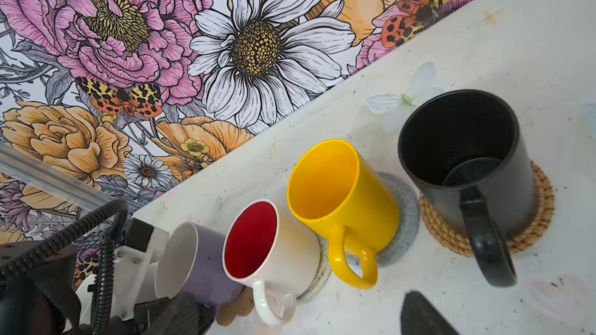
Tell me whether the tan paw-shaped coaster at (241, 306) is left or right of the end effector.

Left.

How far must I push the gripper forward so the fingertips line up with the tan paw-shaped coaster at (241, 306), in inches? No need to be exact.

8 inches.

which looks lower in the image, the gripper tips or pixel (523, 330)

Pixel (523, 330).

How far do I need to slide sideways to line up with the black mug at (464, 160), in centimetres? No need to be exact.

Right by 16 centimetres.

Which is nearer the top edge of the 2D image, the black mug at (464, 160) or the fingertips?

The black mug at (464, 160).

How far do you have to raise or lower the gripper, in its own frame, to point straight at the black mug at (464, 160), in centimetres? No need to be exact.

Down by 5 centimetres.

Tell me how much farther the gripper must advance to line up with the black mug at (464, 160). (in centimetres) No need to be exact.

18 centimetres.

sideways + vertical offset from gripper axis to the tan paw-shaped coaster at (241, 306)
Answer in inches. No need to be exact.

Left by 3 inches, down by 11 inches.

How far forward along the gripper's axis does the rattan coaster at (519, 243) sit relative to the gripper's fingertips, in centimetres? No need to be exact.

11 centimetres.

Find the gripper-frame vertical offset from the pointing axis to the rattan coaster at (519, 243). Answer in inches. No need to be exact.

Down by 3 inches.

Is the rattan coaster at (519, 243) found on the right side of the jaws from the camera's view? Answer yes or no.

Yes.

